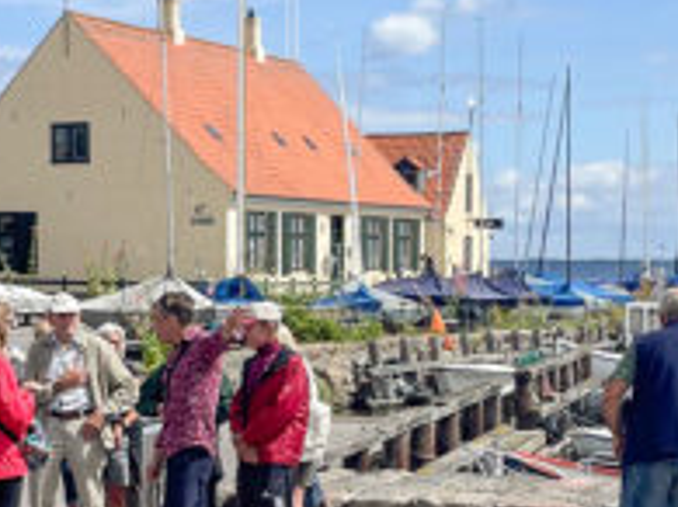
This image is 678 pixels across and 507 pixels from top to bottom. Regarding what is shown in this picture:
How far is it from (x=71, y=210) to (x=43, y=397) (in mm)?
47820

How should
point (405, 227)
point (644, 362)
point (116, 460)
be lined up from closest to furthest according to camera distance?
point (644, 362) < point (116, 460) < point (405, 227)

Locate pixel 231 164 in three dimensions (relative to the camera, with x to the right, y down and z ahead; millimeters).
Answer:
(-3382, -2786, 57344)

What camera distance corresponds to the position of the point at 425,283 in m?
51.1

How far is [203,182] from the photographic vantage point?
56131mm

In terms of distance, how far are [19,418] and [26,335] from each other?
115 feet

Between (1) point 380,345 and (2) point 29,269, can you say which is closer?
(1) point 380,345

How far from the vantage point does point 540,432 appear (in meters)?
33.5

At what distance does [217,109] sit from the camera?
60.6m

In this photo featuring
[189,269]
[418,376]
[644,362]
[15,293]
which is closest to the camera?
[644,362]

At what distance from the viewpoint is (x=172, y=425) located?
9.51 meters

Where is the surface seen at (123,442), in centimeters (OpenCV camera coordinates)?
(-134, 118, 1130)

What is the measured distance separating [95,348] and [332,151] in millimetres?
54815

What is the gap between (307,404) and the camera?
9783 millimetres

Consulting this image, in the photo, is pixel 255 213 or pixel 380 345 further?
pixel 255 213

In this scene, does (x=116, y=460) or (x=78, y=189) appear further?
(x=78, y=189)

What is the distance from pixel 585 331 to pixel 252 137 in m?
13.0

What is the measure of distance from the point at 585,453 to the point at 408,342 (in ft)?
33.4

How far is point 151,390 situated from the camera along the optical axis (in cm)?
1062

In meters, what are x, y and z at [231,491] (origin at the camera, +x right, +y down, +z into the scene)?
(-0.72, 1.60, 12.21)

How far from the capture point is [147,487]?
11646mm

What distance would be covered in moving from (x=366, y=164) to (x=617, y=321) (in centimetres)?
1273

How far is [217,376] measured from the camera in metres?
9.68
